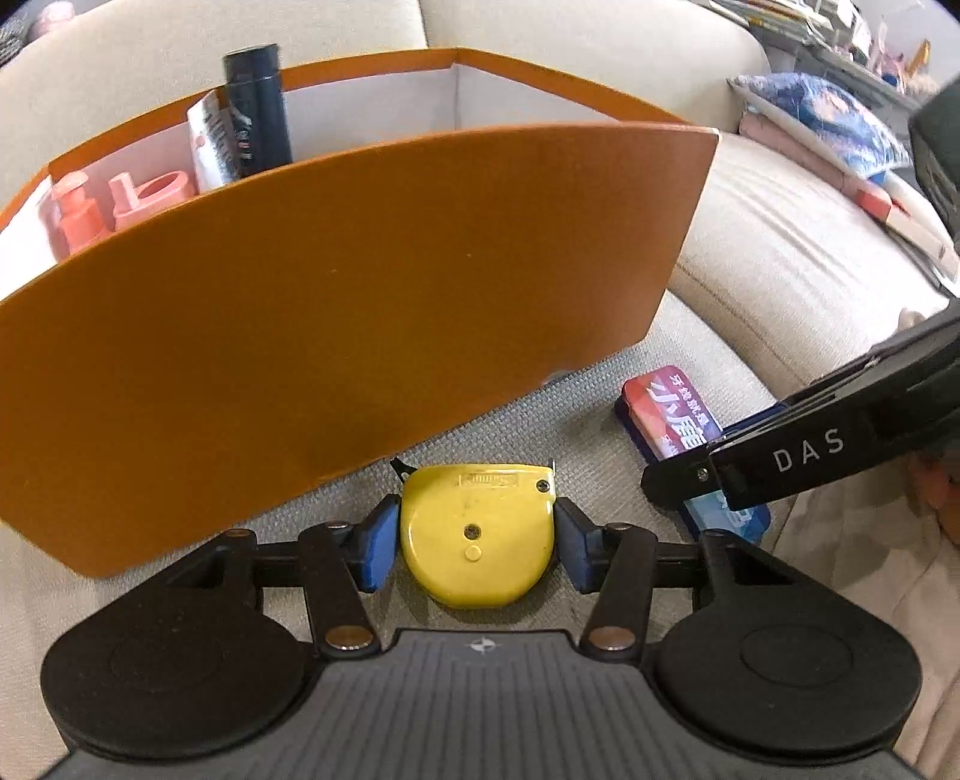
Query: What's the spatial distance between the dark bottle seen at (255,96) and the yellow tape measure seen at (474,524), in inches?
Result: 9.5
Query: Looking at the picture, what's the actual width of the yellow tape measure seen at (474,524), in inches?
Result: 1.8
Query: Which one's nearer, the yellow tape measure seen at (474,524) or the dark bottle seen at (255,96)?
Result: yellow tape measure
